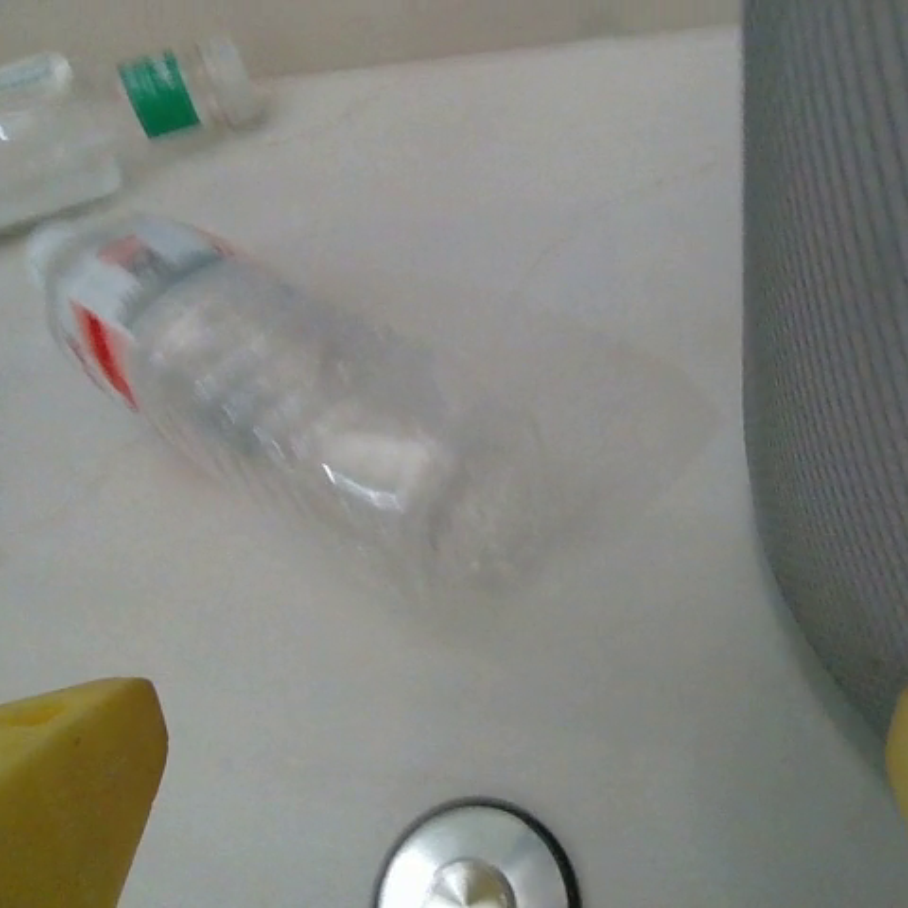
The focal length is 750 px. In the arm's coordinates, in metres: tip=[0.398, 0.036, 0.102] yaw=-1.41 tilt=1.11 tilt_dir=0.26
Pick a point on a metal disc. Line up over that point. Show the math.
Metal disc: pixel (475, 861)
Going straight down, the gripper lands at: (605, 840)
Gap right in the picture ≈ -0.029 m
Gap up in the picture ≈ -0.004 m
Picture right, in the arm's axes = (cos(yaw), sin(yaw)) = (cos(-1.41), sin(-1.41)) = (0.160, -0.987)
Picture up, in the arm's axes = (-sin(yaw), cos(yaw)) = (0.987, 0.160)
Move = gap right × picture right + gap up × picture up = -0.029 × (0.160, -0.987) + (-0.004) × (0.987, 0.160) = (-0.009, 0.028) m
Goal = tip + move = (0.398, 0.036) + (-0.009, 0.028) = (0.389, 0.064) m
Length of the move = √((-0.009)² + 0.028²) = 0.029 m
Lined up before moving (within 0.02 m)? 0.029 ≥ 0.02, so no
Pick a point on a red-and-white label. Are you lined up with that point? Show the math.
Red-and-white label: pixel (114, 299)
Going straight down, the gripper lands at: (605, 840)
Gap right in the picture ≈ -0.132 m
Gap up in the picture ≈ 0.137 m
Picture right, in the arm's axes = (cos(yaw), sin(yaw)) = (cos(-1.41), sin(-1.41)) = (0.160, -0.987)
Picture up, in the arm's axes = (-sin(yaw), cos(yaw)) = (0.987, 0.160)
Move = gap right × picture right + gap up × picture up = -0.132 × (0.160, -0.987) + 0.137 × (0.987, 0.160) = (0.114, 0.152) m
Goal = tip + move = (0.398, 0.036) + (0.114, 0.152) = (0.512, 0.188) m
Length of the move = √(0.114² + 0.152²) = 0.190 m
Lined up (within 0.02 m)? 0.190 ≥ 0.02, so no
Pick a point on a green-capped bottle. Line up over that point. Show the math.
Green-capped bottle: pixel (31, 142)
Going straight down, the gripper lands at: (605, 840)
Gap right in the picture ≈ -0.255 m
Gap up in the picture ≈ 0.299 m
Picture right, in the arm's axes = (cos(yaw), sin(yaw)) = (cos(-1.41), sin(-1.41)) = (0.160, -0.987)
Picture up, in the arm's axes = (-sin(yaw), cos(yaw)) = (0.987, 0.160)
Move = gap right × picture right + gap up × picture up = -0.255 × (0.160, -0.987) + 0.299 × (0.987, 0.160) = (0.254, 0.300) m
Goal = tip + move = (0.398, 0.036) + (0.254, 0.300) = (0.652, 0.336) m
Length of the move = √(0.254² + 0.300²) = 0.393 m
Lined up before moving (within 0.02 m)? 0.393 ≥ 0.02, so no
